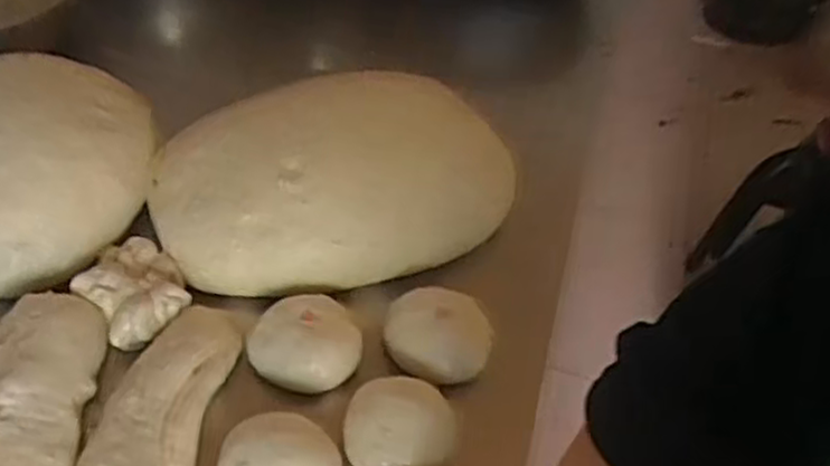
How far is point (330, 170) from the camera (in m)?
0.68
